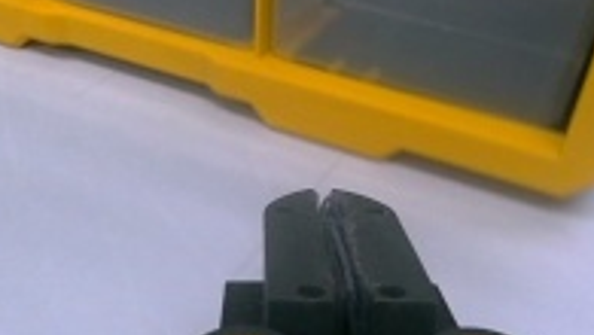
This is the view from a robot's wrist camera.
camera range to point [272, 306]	79 millimeters
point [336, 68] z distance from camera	261 millimeters
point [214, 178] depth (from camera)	245 millimeters
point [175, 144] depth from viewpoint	263 millimeters
